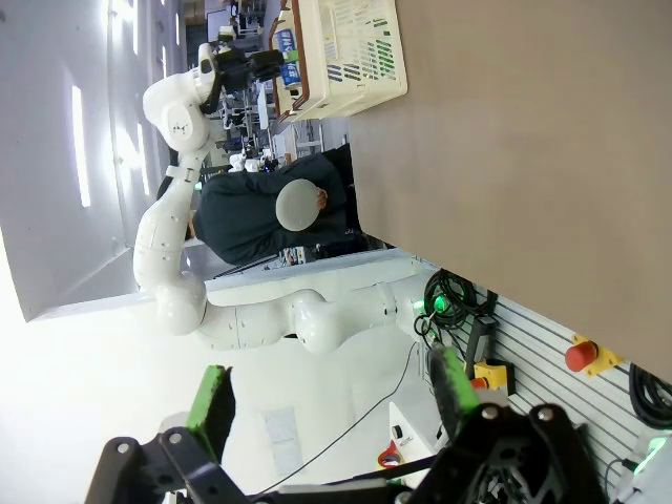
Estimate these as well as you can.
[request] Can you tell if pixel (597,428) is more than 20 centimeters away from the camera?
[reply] Yes
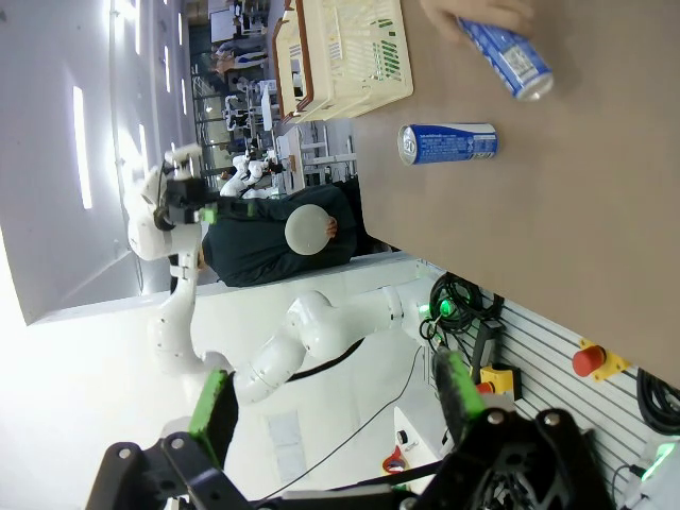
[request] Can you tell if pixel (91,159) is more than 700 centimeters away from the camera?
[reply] No
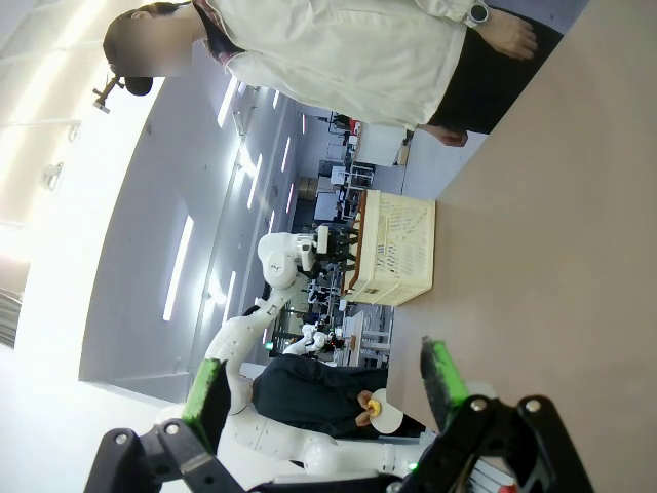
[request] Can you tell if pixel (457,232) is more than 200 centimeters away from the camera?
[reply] No
